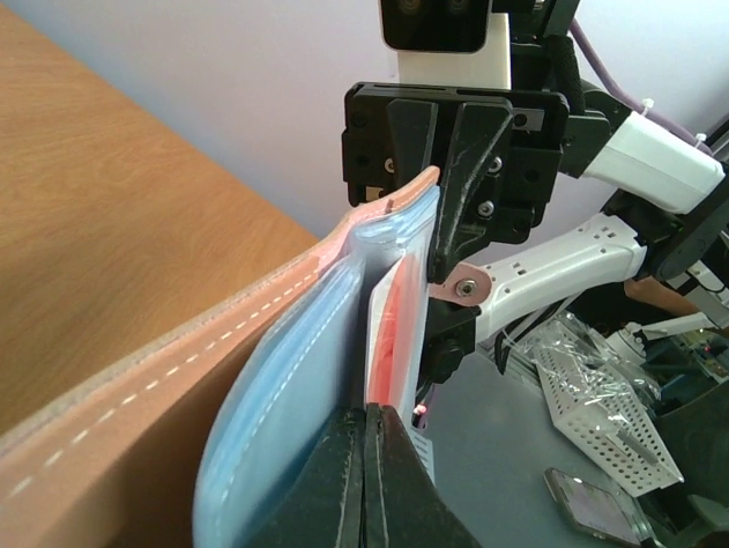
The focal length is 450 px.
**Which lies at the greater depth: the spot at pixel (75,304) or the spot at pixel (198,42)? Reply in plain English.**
Looks like the spot at pixel (198,42).

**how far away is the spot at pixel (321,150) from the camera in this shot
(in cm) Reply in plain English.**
Depth: 69.3 cm.

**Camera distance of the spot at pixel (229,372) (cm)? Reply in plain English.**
It's about 7.1 cm away.

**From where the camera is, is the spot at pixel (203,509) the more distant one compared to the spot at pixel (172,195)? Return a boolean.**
false

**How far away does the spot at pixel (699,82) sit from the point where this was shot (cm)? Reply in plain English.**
The depth is 62.2 cm.

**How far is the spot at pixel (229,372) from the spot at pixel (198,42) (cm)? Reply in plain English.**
About 70.5 cm.

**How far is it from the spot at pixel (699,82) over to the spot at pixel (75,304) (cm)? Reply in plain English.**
Looks like 79.7 cm.

